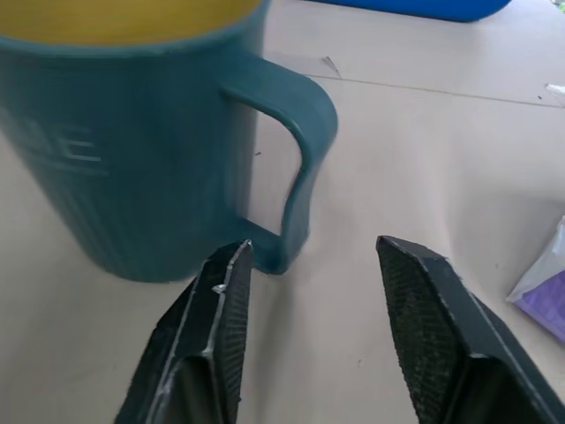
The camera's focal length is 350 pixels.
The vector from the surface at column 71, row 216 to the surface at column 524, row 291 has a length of 17.0 centimeters.
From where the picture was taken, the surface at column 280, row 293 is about 13.0 centimeters away.
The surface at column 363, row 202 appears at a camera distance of 16.5 centimeters.
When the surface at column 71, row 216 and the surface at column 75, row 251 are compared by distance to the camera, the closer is the surface at column 71, row 216.
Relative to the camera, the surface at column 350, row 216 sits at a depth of 15.8 centimeters.
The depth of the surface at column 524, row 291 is 14.0 centimeters.
